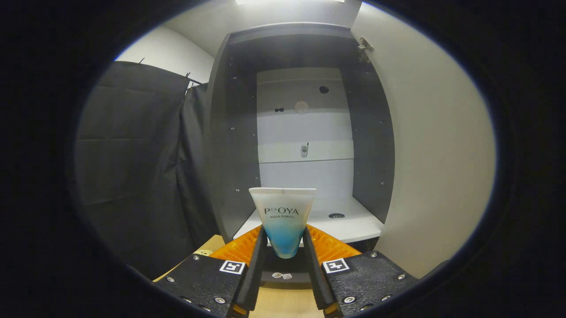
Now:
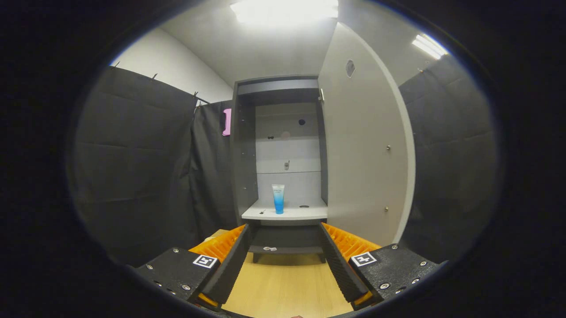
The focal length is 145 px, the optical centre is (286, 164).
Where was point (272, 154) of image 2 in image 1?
[282, 134]
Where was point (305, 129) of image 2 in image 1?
[329, 99]
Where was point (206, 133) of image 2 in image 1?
[197, 116]
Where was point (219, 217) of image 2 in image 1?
[213, 219]
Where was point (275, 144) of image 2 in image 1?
[286, 119]
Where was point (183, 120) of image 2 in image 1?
[171, 103]
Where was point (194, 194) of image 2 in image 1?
[183, 191]
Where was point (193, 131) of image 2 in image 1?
[182, 114]
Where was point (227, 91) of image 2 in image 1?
hidden
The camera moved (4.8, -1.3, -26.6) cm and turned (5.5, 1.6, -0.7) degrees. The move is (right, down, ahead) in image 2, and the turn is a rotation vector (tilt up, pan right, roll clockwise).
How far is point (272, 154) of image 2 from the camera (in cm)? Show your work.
Same point in image 1: (282, 134)
Lens distortion: small
Corrected for the turn = (282, 134) rotated by (-5.5, -1.6, 0.7) degrees = (278, 148)
Disparity in x = 278 - 272 = 6 px, too small to triangulate
Estimated depth: about 78.6 cm
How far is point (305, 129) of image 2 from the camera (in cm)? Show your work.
Same point in image 1: (329, 99)
Lens distortion: too large to triangulate
Estimated depth: about 78.4 cm
